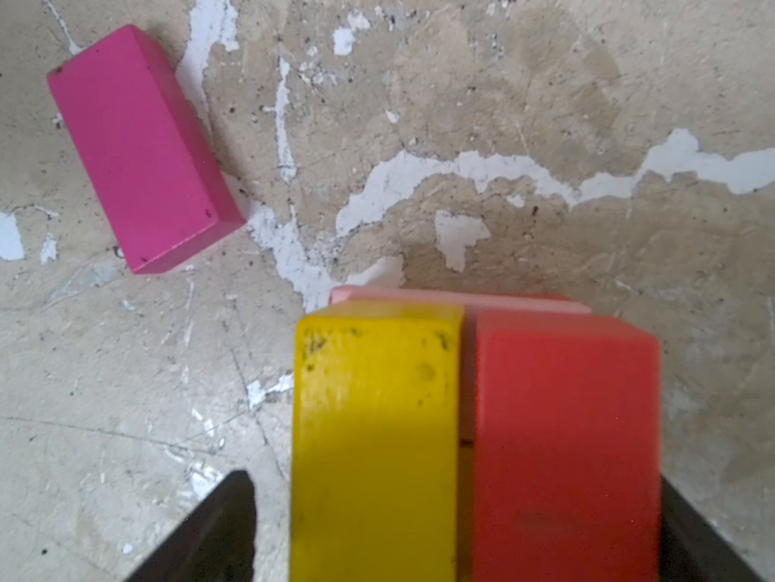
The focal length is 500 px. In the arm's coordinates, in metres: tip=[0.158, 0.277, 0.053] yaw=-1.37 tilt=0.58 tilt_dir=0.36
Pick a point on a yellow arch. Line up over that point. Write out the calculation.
Yellow arch: pixel (375, 467)
Spot straight below the gripper: (432, 502)
Offset right in the picture ~ -0.008 m
Offset up in the picture ~ 0.011 m
Picture right, in the arm's axes = (cos(yaw), sin(yaw)) = (cos(-1.37), sin(-1.37)) = (0.199, -0.980)
Picture up, in the arm's axes = (-sin(yaw), cos(yaw)) = (0.980, 0.199)
Move = offset right * picture right + offset up * picture up = -0.008 * (0.199, -0.980) + 0.011 * (0.980, 0.199) = (0.009, 0.010) m
Goal = tip + move = (0.158, 0.277) + (0.009, 0.010) = (0.167, 0.287) m
Distance to move = sqrt(0.009**2 + 0.010**2) = 0.013 m
Already lined up (within 0.02 m)? 0.013 < 0.02, so yes
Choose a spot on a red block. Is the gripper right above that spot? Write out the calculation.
Red block: pixel (565, 467)
Spot straight below the gripper: (432, 502)
Offset right in the picture ~ 0.023 m
Offset up in the picture ~ 0.012 m
Picture right, in the arm's axes = (cos(yaw), sin(yaw)) = (cos(-1.37), sin(-1.37)) = (0.199, -0.980)
Picture up, in the arm's axes = (-sin(yaw), cos(yaw)) = (0.980, 0.199)
Move = offset right * picture right + offset up * picture up = 0.023 * (0.199, -0.980) + 0.012 * (0.980, 0.199) = (0.016, -0.020) m
Goal = tip + move = (0.158, 0.277) + (0.016, -0.020) = (0.174, 0.257) m
Distance to move = sqrt(0.016**2 + (-0.020)**2) = 0.026 m
Lined up (within 0.02 m)? 0.026 >= 0.02, so no
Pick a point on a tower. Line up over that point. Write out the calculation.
Tower: pixel (466, 427)
Spot straight below the gripper: (432, 502)
Offset right in the picture ~ 0.008 m
Offset up in the picture ~ 0.017 m
Picture right, in the arm's axes = (cos(yaw), sin(yaw)) = (cos(-1.37), sin(-1.37)) = (0.199, -0.980)
Picture up, in the arm's axes = (-sin(yaw), cos(yaw)) = (0.980, 0.199)
Move = offset right * picture right + offset up * picture up = 0.008 * (0.199, -0.980) + 0.017 * (0.980, 0.199) = (0.018, -0.004) m
Goal = tip + move = (0.158, 0.277) + (0.018, -0.004) = (0.176, 0.273) m
Distance to move = sqrt(0.018**2 + (-0.004)**2) = 0.018 m
Already lined up (within 0.02 m)? 0.018 < 0.02, so yes
